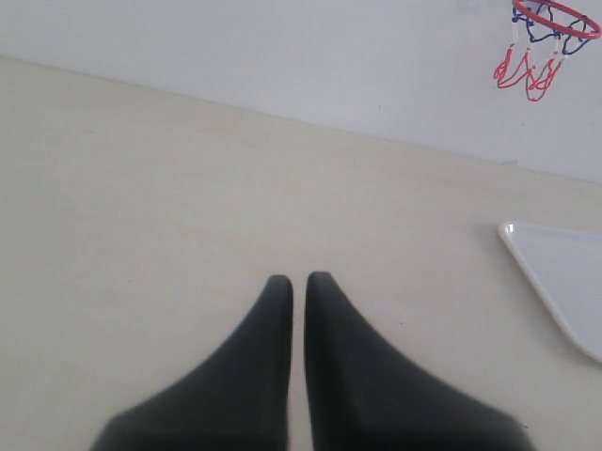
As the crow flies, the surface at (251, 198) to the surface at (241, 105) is 25.8 centimeters.
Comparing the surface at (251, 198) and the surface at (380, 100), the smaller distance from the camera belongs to the surface at (251, 198).
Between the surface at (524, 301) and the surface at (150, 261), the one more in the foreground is the surface at (150, 261).
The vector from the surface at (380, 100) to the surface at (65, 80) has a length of 44.9 centimeters.
